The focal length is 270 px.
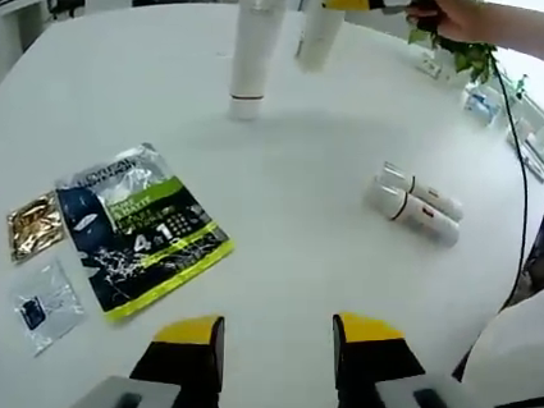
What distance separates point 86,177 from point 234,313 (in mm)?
196

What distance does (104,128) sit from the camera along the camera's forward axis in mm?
275

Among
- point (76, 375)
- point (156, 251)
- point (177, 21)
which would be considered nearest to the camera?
point (76, 375)

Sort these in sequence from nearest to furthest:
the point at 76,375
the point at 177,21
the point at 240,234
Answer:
the point at 76,375 → the point at 240,234 → the point at 177,21

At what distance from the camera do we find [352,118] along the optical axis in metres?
0.40

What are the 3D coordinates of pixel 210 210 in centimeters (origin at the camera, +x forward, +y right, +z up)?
(23.9, -5.5, -0.6)

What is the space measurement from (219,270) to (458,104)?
89.2 centimetres

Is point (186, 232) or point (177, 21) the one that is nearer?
point (186, 232)

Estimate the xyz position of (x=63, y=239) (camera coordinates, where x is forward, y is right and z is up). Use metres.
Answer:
(0.182, -0.181, -0.033)

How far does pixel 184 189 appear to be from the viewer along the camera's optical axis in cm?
24.6

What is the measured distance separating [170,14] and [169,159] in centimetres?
66.6

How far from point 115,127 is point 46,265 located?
0.19m

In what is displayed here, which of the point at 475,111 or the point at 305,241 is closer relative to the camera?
the point at 305,241

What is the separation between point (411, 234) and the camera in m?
0.27

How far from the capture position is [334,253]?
0.24 meters

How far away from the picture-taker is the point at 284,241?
0.24m

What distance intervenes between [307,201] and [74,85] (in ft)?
1.34

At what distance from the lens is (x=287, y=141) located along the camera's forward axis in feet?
1.07

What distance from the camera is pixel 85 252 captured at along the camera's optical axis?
0.18 meters

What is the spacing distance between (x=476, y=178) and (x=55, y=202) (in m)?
0.63

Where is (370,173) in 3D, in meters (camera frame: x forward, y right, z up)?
(0.323, 0.124, 0.038)

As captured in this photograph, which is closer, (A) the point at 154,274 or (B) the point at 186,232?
(A) the point at 154,274

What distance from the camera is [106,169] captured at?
0.780ft
